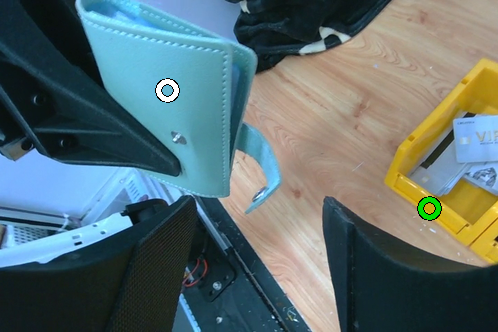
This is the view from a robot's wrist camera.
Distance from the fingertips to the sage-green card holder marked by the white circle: 6.8 cm.
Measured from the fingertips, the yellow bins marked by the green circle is 28.8 cm away.
